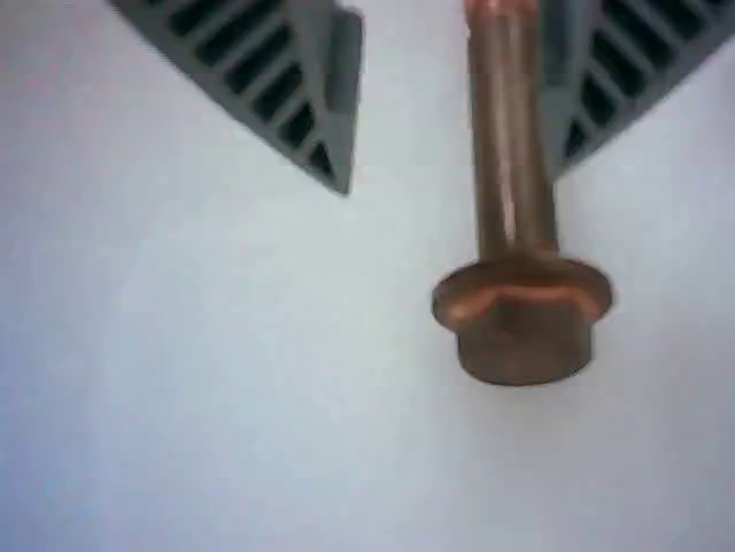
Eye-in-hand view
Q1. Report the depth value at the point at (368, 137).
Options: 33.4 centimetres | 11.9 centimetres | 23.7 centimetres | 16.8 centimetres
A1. 16.8 centimetres

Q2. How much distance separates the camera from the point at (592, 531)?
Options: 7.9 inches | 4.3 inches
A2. 7.9 inches

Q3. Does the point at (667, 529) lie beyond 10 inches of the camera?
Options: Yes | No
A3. No

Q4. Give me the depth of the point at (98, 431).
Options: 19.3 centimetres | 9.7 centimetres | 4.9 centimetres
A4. 19.3 centimetres

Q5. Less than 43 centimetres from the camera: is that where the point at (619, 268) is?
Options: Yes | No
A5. Yes

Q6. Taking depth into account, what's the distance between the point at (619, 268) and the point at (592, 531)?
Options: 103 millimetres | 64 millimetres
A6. 103 millimetres

